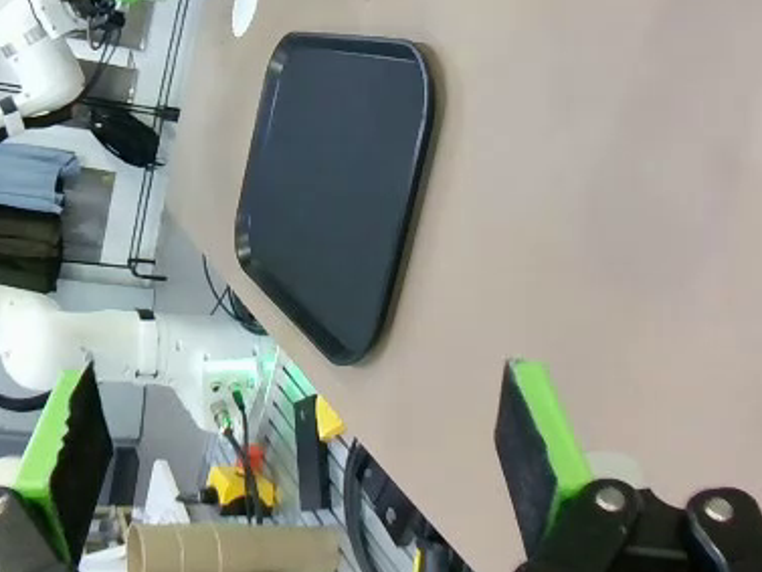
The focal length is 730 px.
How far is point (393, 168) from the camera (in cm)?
56.1
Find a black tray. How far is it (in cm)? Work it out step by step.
Location: (348, 104)
Endpoints: (301, 329), (362, 38)
Apparent size = √((362 - 301)² + (329 - 38)²) = 297 px
Physical size ≈ 26.4 cm
Distance from the camera = focal length × physical size / apparent size = 730 × 26.4 / 297 = 64.9 cm
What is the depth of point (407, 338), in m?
0.514
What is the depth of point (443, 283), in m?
0.484
